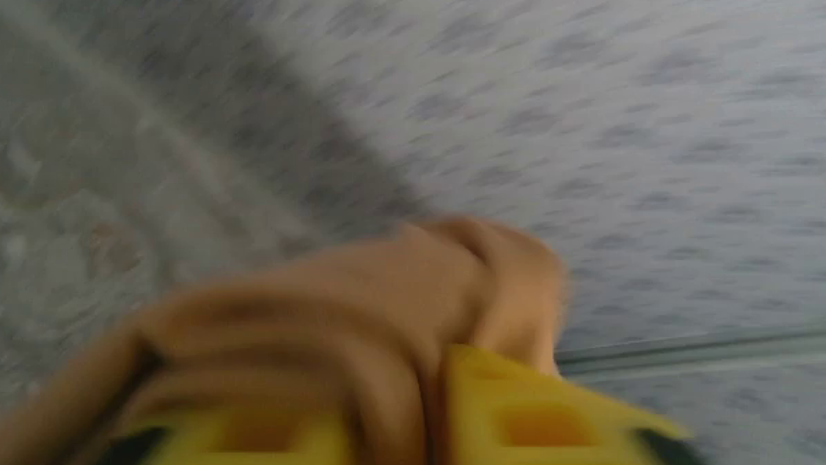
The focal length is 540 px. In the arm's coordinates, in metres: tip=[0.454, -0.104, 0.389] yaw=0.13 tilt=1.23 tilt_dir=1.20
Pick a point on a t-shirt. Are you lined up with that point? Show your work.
T-shirt: pixel (359, 296)
Going straight down, the gripper lands: left of the image
Offset right in the image ≈ -0.012 m (measured parallel to the ground, though from here the point appears right of the landing spot)
Offset up in the image ≈ 0.012 m
Image right, in the arm's axes = (cos(yaw), sin(yaw)) = (cos(0.13), sin(0.13)) = (0.992, 0.130)
Image up, in the arm's axes = (-sin(yaw), cos(yaw)) = (-0.130, 0.992)
Move = offset right × image right + offset up × image up = -0.012 × (0.992, 0.130) + 0.012 × (-0.130, 0.992) = (-0.013, 0.010) m
Target = tip + move = (0.454, -0.104) + (-0.013, 0.010) = (0.441, -0.094) m
Distance to move = √((-0.013)² + 0.010²) = 0.016 m
Lined up (within 0.02 m)? 0.016 < 0.02, so yes
